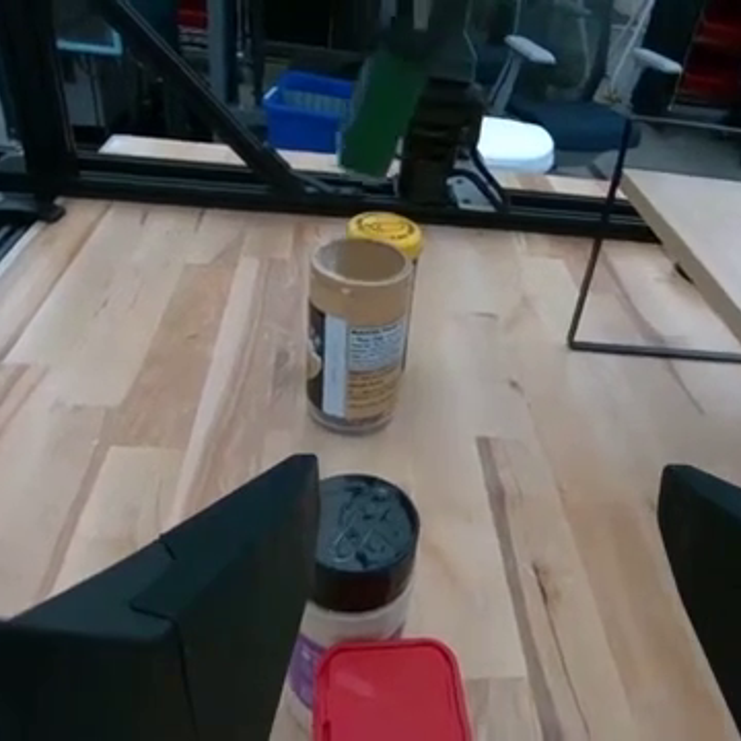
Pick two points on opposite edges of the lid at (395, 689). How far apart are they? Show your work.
True size ≈ 4.6 cm
Endpoints: (318, 689), (462, 689)
Size in the image = 462 - 318 = 144 px
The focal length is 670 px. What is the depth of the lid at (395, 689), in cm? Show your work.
Distance = focal length * true size / size in the image = 670 * 4.6 / 144 = 21.4 cm
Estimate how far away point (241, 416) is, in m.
0.427
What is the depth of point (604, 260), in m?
0.687
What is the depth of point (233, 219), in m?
0.651
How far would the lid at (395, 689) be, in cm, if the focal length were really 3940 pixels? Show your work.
Distance = focal length * true size / size in the image = 3940 * 4.6 / 144 = 125.9 cm
